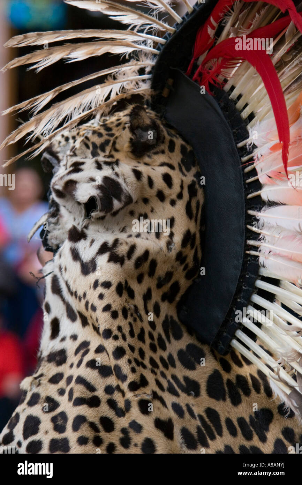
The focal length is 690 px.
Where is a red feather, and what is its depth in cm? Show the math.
Location: (266, 77)
Opposite edges: (221, 42), (286, 174)
Span in pixels = √((286 - 221)² + (174 - 42)²) = 147 px
Real span ≈ 17.9 cm
Depth = focal length · real span / span in pixels = 690 · 17.9 / 147 = 84.0 cm
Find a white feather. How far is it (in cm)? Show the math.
Location: (75, 35)
Opposite edges: (4, 45), (163, 39)
Span in pixels = √((163 - 4)² + (45 - 39)²) = 159 px
Real span ≈ 20.6 cm
Depth = focal length · real span / span in pixels = 690 · 20.6 / 159 = 89.4 cm
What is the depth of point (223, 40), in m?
0.872
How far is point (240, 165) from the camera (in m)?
0.889
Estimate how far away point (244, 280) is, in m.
0.895
